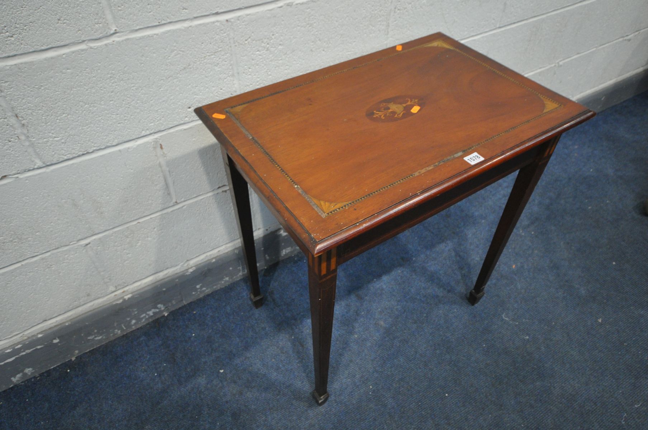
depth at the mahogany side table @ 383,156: 1.10m
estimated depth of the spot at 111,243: 1.42m
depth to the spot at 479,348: 1.58m
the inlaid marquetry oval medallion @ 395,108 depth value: 1.21m
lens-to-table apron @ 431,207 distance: 1.13m
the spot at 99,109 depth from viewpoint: 1.19m
